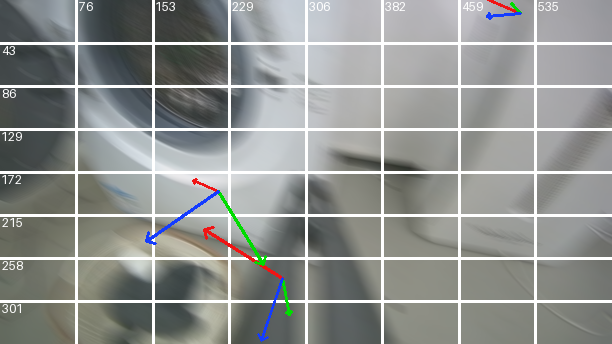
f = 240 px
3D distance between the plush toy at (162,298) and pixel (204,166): 27.0 cm.
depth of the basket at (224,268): 47.8 cm.
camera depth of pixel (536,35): 35.0 cm.
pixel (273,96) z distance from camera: 38.1 cm.
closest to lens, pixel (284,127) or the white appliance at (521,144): Pixel (284,127).
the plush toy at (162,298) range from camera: 44.2 cm.
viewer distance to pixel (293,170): 43.6 cm.
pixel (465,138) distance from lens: 52.3 cm.
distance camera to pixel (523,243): 60.7 cm.
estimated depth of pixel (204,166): 52.2 cm.
